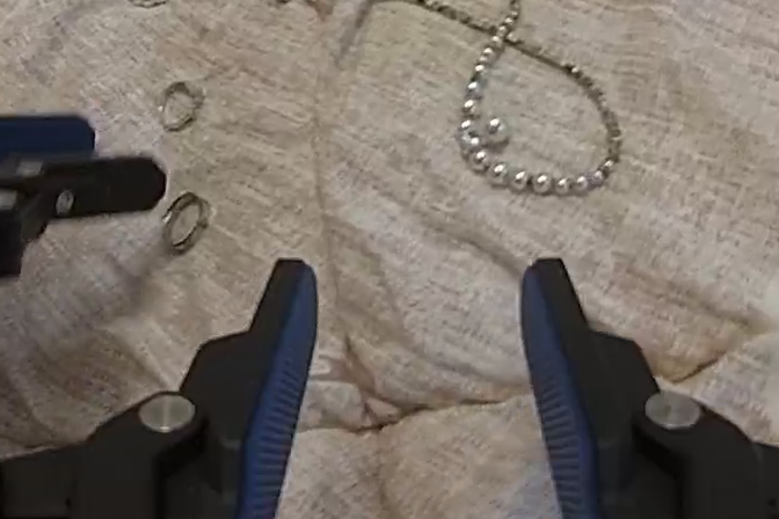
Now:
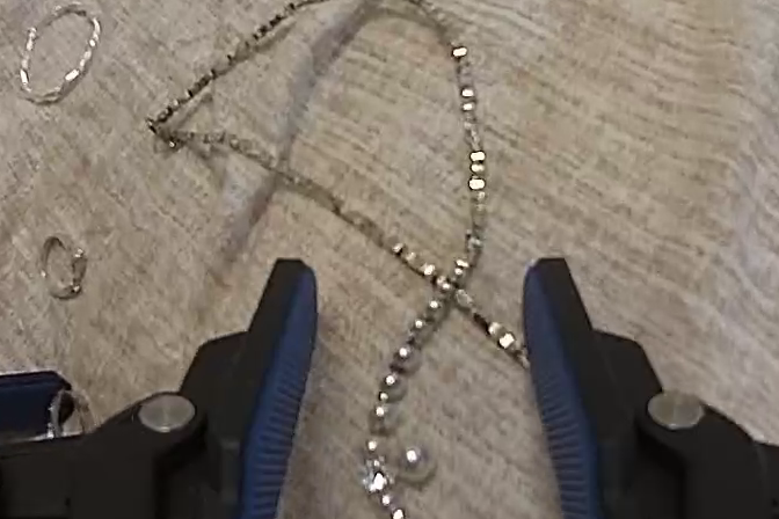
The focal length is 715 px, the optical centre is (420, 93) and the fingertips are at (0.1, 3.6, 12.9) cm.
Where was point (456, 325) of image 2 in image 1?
[510, 54]
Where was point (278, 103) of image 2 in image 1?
out of view
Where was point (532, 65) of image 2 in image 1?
out of view
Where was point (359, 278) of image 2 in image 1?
[443, 37]
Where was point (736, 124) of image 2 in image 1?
out of view
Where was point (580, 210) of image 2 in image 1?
out of view
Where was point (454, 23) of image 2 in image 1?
out of view
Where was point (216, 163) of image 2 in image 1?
[322, 1]
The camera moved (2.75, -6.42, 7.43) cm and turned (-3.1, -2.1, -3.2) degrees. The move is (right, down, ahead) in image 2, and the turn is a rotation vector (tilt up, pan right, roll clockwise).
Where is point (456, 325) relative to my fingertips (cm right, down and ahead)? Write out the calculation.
Same point in image 1: (510, 54)
Lens distortion: small
Corrected for the turn = (510, 54) rotated by (3.1, 2.1, 3.2) degrees = (540, 21)
Parallax in y = 21 − 325 = -304 px
Pixels from centre = 21 − 93 = -72 px
Depth = (focal length × move down − pixels from centre × move ahead) ÷ parallax = (715 × (-6.42) − (-72) × 7.43) ÷ (-304) = (-4590.3 − (-534.96)) ÷ (-304) = -4055.34 ÷ (-304) = 13.3 cm
Right of the camera ≈ 0.7 cm
Down from the camera ≈ 4.5 cm
From the fingertips = (right, down, depth) − fingertips = (0.7, 4.5, 13.3) − (0.1, 3.6, 12.9) = (0.6, 0.9, 0.4) cm
Between the fingers? yes
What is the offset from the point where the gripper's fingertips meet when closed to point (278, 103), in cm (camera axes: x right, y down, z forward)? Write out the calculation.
Same point in image 1: out of view, so can't triangulate
Estimated depth ≈ 16.8 cm
Right of the camera = (x − centre x) × depth ÷ focal length = (278 − 420) × 16.8 ÷ 715 = -3.3 cm
Down from the camera = (y − centre y) × depth ÷ focal length = (103 − 93) × 16.8 ÷ 715 = 0.2 cm
From the fingertips = (right, down, depth) − fingertips = (-3.3, 0.2, 16.8) − (0.1, 3.6, 12.9) = (-3.4, -3.4, 3.9) cm
Between the fingers? no
